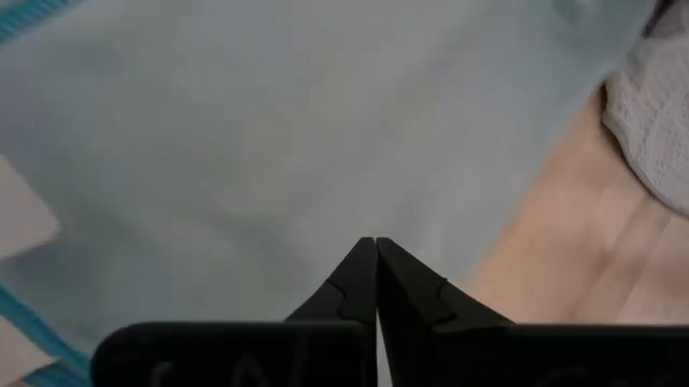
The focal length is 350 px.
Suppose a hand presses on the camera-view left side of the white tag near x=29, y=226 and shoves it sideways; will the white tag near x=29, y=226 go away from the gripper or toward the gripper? toward the gripper
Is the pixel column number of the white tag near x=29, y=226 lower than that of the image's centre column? yes
